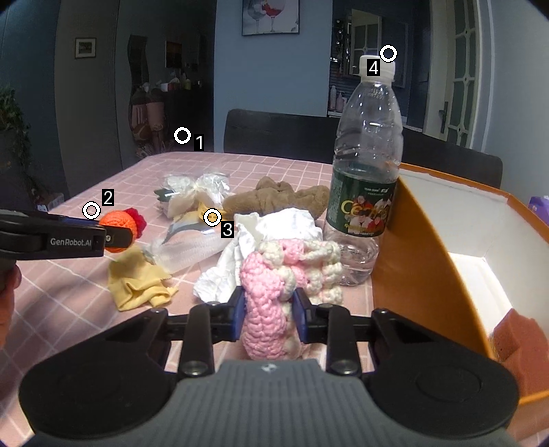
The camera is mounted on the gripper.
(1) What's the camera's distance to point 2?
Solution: Somewhere near 38.5 centimetres.
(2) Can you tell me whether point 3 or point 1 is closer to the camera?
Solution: Point 3 is nearer the lens.
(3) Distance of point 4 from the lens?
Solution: Looks like 172.1 centimetres.
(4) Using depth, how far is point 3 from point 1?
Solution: About 300.9 centimetres apart.
